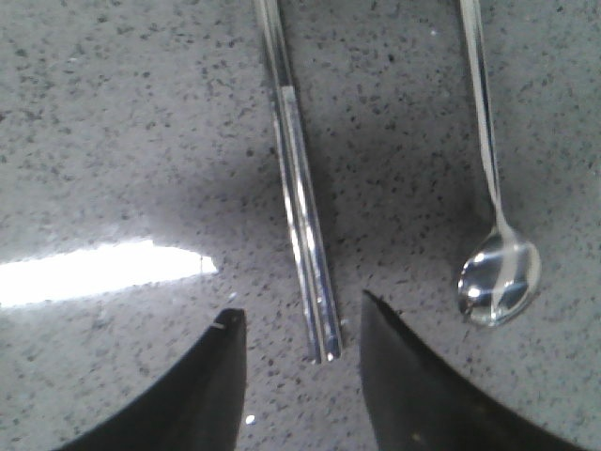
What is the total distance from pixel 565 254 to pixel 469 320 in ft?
0.17

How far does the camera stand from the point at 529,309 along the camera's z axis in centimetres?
20.7

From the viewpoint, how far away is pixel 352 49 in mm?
183

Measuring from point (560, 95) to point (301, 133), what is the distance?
0.11 meters

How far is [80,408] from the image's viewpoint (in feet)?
0.64

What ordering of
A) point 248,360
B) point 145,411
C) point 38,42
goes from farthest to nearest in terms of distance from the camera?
point 248,360
point 38,42
point 145,411

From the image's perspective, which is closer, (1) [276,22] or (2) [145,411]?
(2) [145,411]

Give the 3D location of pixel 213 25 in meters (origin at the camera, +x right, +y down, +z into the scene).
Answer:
(-0.032, -0.072, 0.176)

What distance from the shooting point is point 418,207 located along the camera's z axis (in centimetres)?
19.5

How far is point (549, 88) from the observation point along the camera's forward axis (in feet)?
0.63

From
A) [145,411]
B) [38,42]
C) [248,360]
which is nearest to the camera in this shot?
[145,411]

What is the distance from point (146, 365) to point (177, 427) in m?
0.14

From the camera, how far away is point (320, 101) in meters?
0.18

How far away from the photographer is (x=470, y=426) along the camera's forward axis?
6.5cm

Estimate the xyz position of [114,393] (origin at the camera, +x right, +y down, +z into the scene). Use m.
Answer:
(-0.077, 0.074, 0.195)

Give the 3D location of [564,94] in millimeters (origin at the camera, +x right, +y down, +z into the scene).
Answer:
(111, -50, 194)

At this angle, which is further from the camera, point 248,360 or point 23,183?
point 248,360

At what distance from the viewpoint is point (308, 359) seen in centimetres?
20.1

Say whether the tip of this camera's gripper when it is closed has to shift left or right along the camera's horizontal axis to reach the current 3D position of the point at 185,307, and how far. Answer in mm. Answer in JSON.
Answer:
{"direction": "left", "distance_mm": 49}

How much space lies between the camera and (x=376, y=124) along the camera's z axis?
7.42 inches

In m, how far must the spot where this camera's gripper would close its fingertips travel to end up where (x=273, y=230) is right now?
0.08

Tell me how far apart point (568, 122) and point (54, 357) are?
0.23 meters

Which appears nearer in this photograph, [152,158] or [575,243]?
[152,158]

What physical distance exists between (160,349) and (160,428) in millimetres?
135

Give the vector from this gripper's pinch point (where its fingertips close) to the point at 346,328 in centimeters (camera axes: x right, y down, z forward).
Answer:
(1.8, 1.7, 8.4)

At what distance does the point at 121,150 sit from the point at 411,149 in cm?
11.6

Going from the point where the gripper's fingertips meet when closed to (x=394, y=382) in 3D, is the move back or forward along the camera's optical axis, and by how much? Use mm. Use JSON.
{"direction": "back", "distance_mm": 33}
